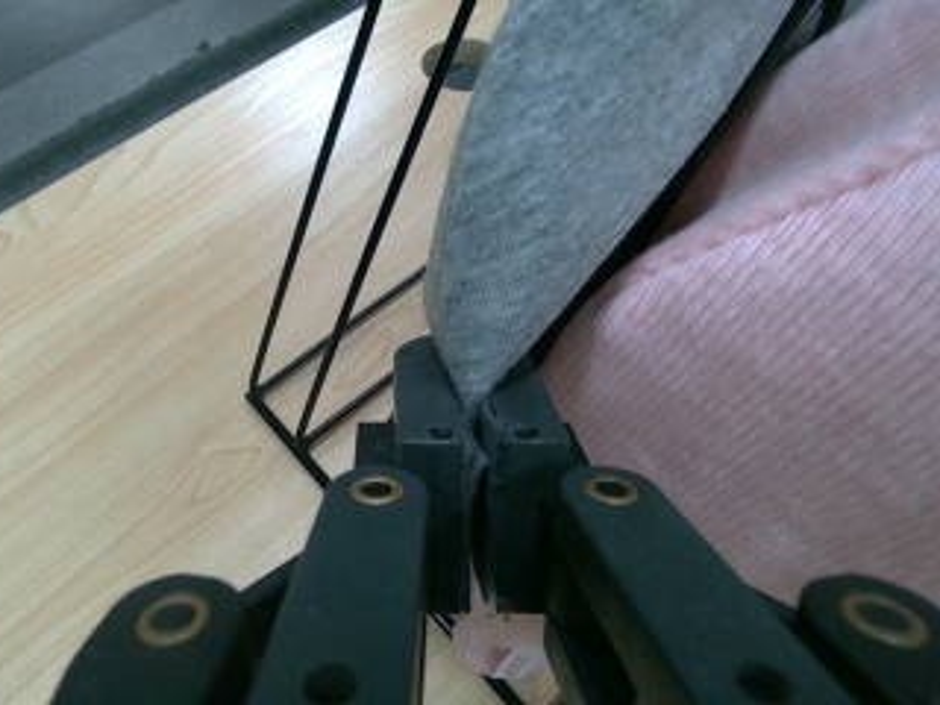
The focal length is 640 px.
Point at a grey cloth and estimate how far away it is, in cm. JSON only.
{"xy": [612, 74], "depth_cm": 7.1}
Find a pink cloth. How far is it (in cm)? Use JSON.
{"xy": [782, 365], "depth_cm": 8.9}
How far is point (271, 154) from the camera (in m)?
0.331
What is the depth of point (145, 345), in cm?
27.2
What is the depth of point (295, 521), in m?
0.232
